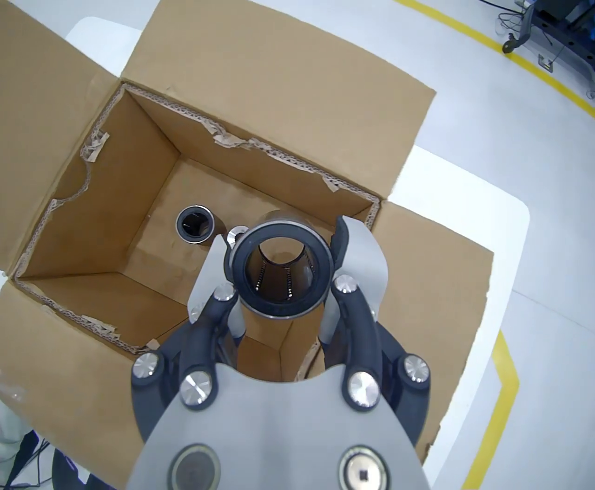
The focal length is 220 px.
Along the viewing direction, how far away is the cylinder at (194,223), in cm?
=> 30.3
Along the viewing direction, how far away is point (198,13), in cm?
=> 21.5
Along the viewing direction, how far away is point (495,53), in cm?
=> 119.3
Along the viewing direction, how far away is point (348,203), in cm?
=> 25.4
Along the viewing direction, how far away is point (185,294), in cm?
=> 34.1
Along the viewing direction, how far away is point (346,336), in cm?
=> 7.3
